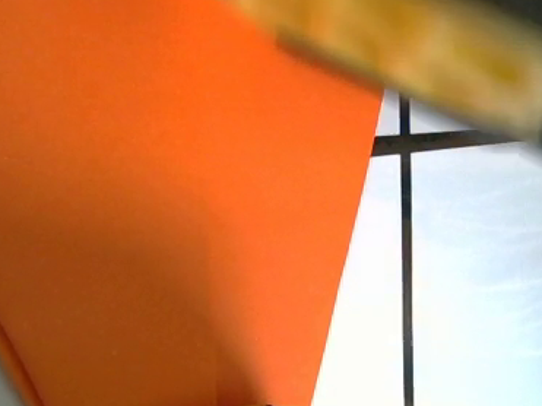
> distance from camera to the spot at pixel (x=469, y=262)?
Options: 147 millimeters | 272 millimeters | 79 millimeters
147 millimeters
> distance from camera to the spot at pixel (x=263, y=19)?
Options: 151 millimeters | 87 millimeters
87 millimeters
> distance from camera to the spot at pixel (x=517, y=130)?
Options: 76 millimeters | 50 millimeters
76 millimeters
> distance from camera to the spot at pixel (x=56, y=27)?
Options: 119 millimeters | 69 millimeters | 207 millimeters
69 millimeters
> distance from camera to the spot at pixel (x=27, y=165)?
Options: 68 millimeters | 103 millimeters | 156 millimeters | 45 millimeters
68 millimeters
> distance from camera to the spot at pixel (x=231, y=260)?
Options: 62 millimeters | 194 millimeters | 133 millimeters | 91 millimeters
91 millimeters
